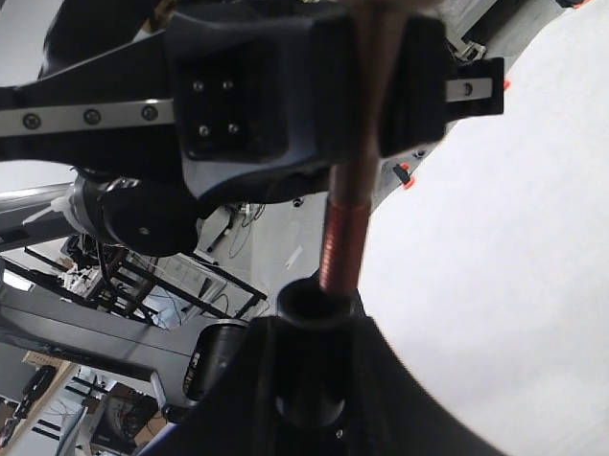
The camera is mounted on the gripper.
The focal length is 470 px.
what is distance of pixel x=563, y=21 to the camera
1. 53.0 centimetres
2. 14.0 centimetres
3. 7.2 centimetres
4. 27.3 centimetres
1.
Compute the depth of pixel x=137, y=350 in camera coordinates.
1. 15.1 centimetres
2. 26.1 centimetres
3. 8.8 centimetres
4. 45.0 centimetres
4.
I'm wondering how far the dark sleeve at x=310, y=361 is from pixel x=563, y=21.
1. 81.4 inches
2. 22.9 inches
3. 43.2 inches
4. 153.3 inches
2.
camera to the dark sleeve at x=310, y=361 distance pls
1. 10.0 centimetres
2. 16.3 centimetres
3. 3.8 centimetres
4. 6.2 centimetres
1.
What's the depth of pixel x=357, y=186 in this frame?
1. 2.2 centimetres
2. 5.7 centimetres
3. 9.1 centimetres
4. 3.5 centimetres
3.
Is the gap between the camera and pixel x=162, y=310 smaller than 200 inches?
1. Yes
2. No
1.
